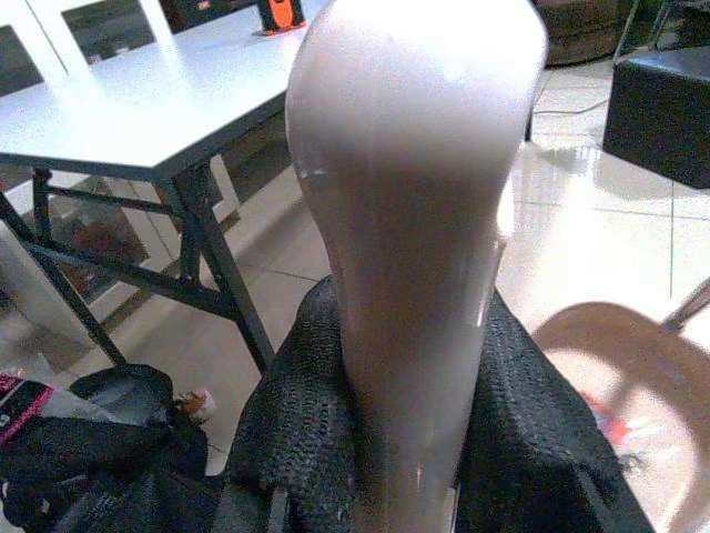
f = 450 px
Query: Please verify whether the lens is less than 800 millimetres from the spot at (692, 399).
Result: Yes.
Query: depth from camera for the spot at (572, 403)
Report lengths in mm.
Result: 60 millimetres.
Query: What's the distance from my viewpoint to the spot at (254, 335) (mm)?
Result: 600 millimetres.
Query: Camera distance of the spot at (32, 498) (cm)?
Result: 70 centimetres.
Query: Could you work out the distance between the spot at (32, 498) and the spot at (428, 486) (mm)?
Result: 876 millimetres.
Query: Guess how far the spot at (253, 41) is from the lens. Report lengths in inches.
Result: 28 inches.
